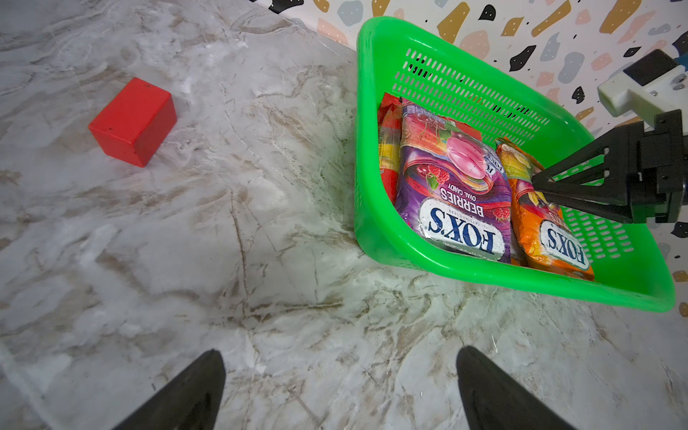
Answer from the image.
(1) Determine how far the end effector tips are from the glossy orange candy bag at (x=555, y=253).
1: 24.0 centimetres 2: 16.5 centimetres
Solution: 1
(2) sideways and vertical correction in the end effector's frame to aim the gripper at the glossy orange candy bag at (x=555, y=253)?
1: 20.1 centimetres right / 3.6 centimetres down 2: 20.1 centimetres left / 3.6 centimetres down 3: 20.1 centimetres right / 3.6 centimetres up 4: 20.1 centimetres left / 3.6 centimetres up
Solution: 1
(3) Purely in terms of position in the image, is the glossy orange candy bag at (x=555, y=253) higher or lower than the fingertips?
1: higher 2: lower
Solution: 1
